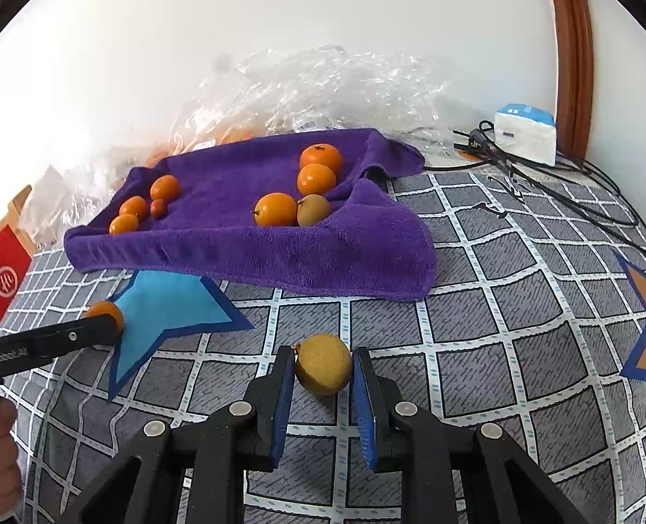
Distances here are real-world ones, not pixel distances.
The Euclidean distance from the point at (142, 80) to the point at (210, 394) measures 0.603 metres.
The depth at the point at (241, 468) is 0.057 metres.
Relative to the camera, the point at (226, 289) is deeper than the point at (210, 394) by 0.059 metres.
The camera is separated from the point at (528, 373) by 0.102 metres.
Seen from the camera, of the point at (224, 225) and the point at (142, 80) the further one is the point at (142, 80).
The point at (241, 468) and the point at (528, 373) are 0.128 metres apart.
